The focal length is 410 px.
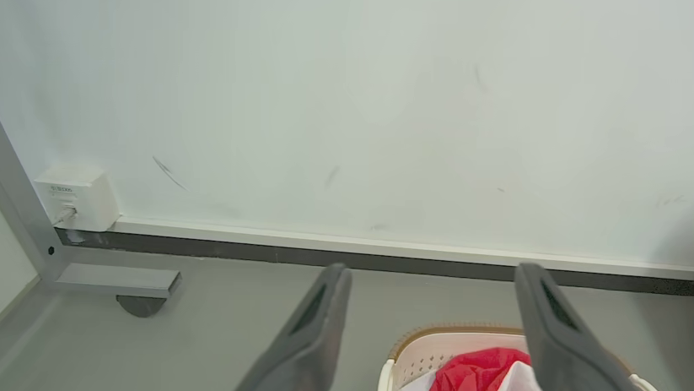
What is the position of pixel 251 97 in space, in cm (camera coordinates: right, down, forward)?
(-13.2, -13.8, 64.2)

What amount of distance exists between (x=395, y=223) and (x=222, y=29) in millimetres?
379

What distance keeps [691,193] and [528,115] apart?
329 mm

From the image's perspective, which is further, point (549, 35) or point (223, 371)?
point (223, 371)

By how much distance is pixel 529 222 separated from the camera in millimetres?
678

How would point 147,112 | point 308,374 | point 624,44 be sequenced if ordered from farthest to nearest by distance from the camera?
point 147,112
point 624,44
point 308,374

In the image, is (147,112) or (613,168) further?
(147,112)

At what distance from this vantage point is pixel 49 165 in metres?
0.754

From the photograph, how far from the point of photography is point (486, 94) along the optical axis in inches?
22.89

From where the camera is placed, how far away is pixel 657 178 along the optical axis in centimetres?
59.8

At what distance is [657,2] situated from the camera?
48.4cm

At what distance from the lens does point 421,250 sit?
72.8 cm

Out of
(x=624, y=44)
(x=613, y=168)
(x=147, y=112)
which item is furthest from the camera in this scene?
(x=147, y=112)

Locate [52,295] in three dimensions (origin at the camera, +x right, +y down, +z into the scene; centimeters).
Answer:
(-46.6, 16.2, 71.9)

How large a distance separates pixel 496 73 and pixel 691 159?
352 mm

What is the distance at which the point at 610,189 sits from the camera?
0.621m

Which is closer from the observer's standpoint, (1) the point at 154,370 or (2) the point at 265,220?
(1) the point at 154,370

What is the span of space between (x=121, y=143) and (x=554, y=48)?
0.657 metres

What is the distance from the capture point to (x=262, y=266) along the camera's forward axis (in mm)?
788

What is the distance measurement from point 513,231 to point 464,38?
0.336 m

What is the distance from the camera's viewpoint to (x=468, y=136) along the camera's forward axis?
0.617 meters

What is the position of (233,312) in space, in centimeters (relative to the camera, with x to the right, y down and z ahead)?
(-18.3, 19.2, 69.7)

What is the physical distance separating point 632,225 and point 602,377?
29.28 inches
